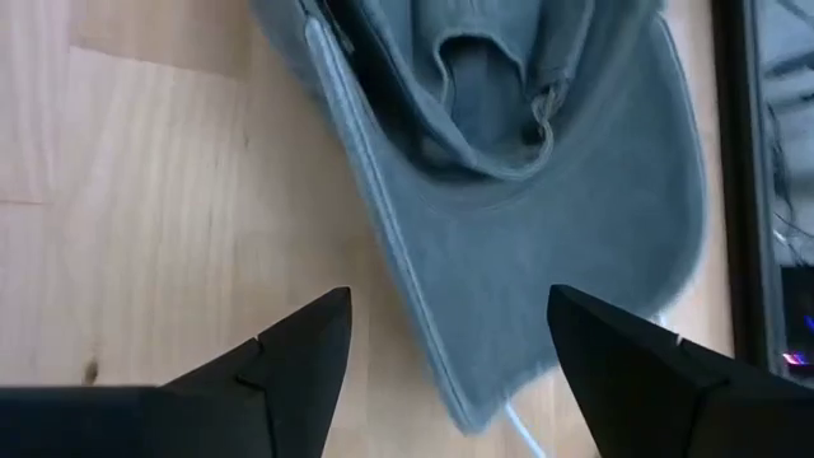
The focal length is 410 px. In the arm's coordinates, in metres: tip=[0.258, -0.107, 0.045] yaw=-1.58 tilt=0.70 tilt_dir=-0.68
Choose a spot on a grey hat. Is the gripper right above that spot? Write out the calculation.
Grey hat: pixel (506, 103)
Where the gripper would land: (372, 300)
Error right in the picture: about 0.050 m
Error up in the picture: about 0.082 m
Picture right, in the arm's axes = (cos(yaw), sin(yaw)) = (cos(-1.58), sin(-1.58)) = (-0.009, -1.000)
Picture up, in the arm's axes = (-sin(yaw), cos(yaw)) = (1.000, -0.009)
Move = error right * picture right + error up * picture up = 0.050 * (-0.009, -1.000) + 0.082 * (1.000, -0.009) = (0.082, -0.051) m
Target = tip + move = (0.258, -0.107) + (0.082, -0.051) = (0.340, -0.158) m
Length of the move = sqrt(0.082^2 + (-0.051)^2) = 0.097 m
Lined up (within 0.02 m)? 0.097 >= 0.02, so no
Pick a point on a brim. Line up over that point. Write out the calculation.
Brim: pixel (592, 228)
Where the gripper would land: (372, 300)
Error right in the picture: about 0.089 m
Error up in the picture: about 0.031 m
Picture right, in the arm's axes = (cos(yaw), sin(yaw)) = (cos(-1.58), sin(-1.58)) = (-0.009, -1.000)
Picture up, in the arm's axes = (-sin(yaw), cos(yaw)) = (1.000, -0.009)
Move = error right * picture right + error up * picture up = 0.089 * (-0.009, -1.000) + 0.031 * (1.000, -0.009) = (0.030, -0.089) m
Target = tip + move = (0.258, -0.107) + (0.030, -0.089) = (0.288, -0.196) m
Length of the move = sqrt(0.030^2 + (-0.089)^2) = 0.094 m
Lined up already (within 0.02 m)? 0.094 >= 0.02, so no
